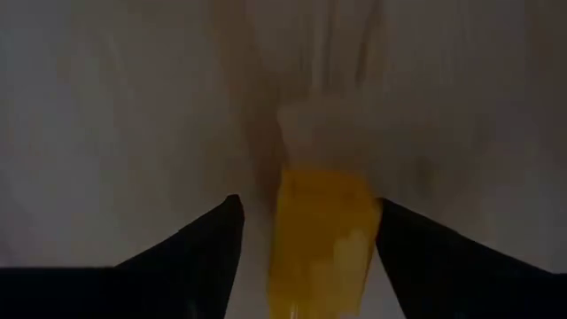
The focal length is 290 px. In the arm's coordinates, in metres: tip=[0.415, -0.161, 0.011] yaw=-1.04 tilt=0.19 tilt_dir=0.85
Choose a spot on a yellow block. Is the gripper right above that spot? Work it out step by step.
Yellow block: at (368, 221)
Where the gripper would land: (312, 212)
Error right in the picture ≈ 0.016 m
Error up in the picture ≈ 0.006 m (measured parallel to the ground, though from here the point appears below the landing spot)
Picture right, in the arm's axes = (cos(yaw), sin(yaw)) = (cos(-1.04), sin(-1.04)) = (0.506, -0.862)
Picture up, in the arm's axes = (-sin(yaw), cos(yaw)) = (0.862, 0.506)
Move = error right × picture right + error up × picture up = 0.016 × (0.506, -0.862) + 0.006 × (0.862, 0.506) = (0.013, -0.011) m
Goal = tip + move = (0.415, -0.161) + (0.013, -0.011) = (0.428, -0.172) m
Length of the move = √(0.013² + (-0.011)²) = 0.017 m
Lined up (within 0.02 m)? 0.017 < 0.02, so yes
